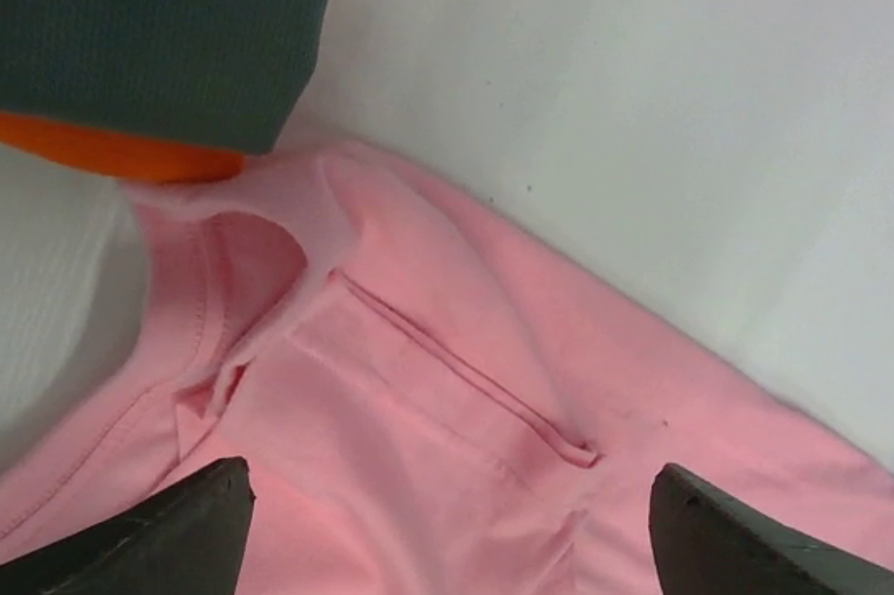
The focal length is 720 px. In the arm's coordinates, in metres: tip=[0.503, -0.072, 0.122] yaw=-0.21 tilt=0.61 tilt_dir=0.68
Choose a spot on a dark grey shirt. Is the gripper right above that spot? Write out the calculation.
Dark grey shirt: pixel (63, 45)
Where the gripper would land: (323, 343)
Offset right in the picture: about -0.058 m
Offset up in the picture: about 0.083 m
Picture right, in the arm's axes = (cos(yaw), sin(yaw)) = (cos(-0.21), sin(-0.21)) = (0.978, -0.208)
Picture up, in the arm's axes = (-sin(yaw), cos(yaw)) = (0.208, 0.978)
Move = offset right * picture right + offset up * picture up = -0.058 * (0.978, -0.208) + 0.083 * (0.208, 0.978) = (-0.039, 0.093) m
New position = tip + move = (0.503, -0.072) + (-0.039, 0.093) = (0.464, 0.021) m
Length of the move = sqrt((-0.039)^2 + 0.093^2) = 0.101 m
Lined up (within 0.02 m)? 0.101 >= 0.02, so no
